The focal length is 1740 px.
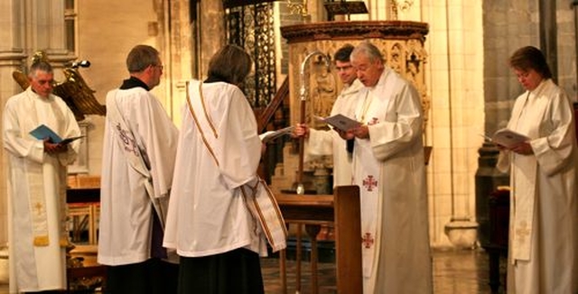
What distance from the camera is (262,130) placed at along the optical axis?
18.8 meters

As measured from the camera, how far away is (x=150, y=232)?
34.8ft

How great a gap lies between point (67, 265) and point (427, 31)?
535 cm

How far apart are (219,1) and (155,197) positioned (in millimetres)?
14994

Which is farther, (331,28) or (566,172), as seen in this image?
(331,28)

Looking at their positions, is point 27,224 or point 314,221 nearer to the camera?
point 314,221

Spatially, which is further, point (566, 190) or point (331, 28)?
point (331, 28)

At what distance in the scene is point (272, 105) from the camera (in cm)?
1861

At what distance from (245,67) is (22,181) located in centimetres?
344

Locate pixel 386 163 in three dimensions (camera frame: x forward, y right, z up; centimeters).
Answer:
(1056, 59, -10)

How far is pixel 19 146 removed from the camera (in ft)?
40.1

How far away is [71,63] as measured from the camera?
14.5 meters

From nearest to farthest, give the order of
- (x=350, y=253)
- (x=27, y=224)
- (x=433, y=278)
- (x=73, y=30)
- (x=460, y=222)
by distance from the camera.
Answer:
(x=350, y=253)
(x=27, y=224)
(x=433, y=278)
(x=460, y=222)
(x=73, y=30)

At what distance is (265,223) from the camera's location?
934cm

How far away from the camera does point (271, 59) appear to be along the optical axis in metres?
24.7

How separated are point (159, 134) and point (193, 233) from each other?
1.20 meters

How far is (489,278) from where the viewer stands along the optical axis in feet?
46.7

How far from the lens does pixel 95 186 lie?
1515 centimetres

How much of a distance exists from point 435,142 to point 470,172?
20.9 inches

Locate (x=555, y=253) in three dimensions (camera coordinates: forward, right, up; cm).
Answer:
(1088, 167, -67)

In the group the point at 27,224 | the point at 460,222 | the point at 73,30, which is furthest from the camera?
the point at 73,30

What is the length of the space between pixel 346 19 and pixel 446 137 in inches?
70.1

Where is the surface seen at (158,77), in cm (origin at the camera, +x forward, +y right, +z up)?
(1060, -79, 43)
